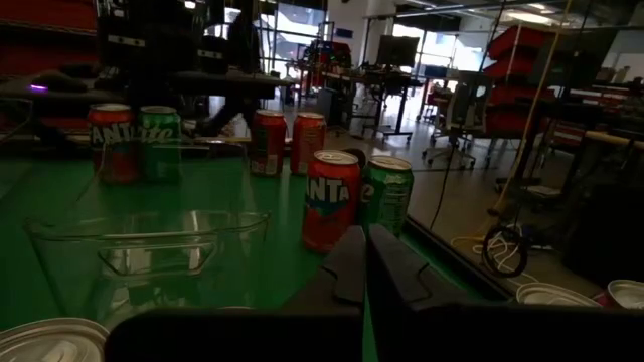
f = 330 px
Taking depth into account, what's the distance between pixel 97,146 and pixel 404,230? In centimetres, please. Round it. 49
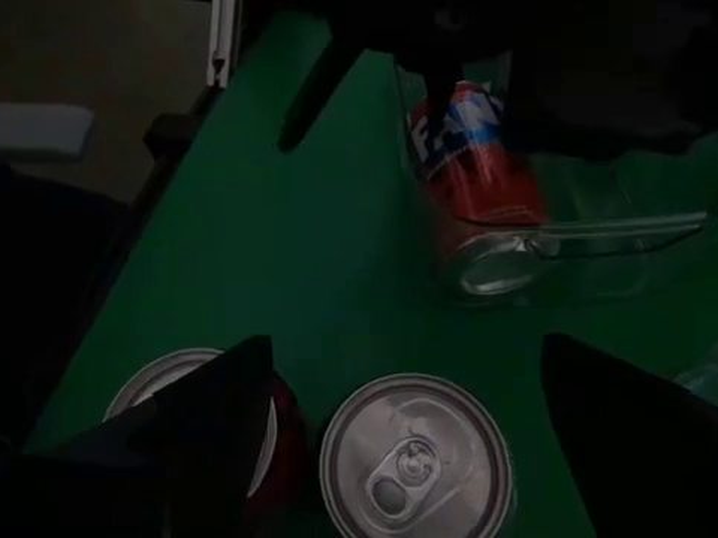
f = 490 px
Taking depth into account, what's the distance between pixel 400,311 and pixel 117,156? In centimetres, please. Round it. 141
